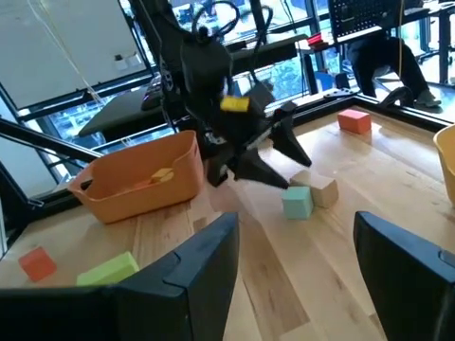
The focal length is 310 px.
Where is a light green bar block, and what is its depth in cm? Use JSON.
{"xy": [120, 266], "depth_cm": 34.7}
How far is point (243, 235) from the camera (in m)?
0.39
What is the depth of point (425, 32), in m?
3.57
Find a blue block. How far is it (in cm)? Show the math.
Pixel: (298, 204)
Endpoints: (298, 187), (298, 219)
Size in the image = 219 - 187 = 32 px
True size ≈ 4.0 cm
Depth = focal length * true size / size in the image = 310 * 4.0 / 32 = 38.8 cm
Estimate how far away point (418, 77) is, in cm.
268.9
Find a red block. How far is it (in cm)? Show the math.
Pixel: (36, 263)
Endpoints: (29, 252), (46, 277)
Size in the image = sqrt((46 - 29)^2 + (277 - 252)^2) = 30 px
True size ≈ 4.0 cm
Depth = focal length * true size / size in the image = 310 * 4.0 / 30 = 41.3 cm
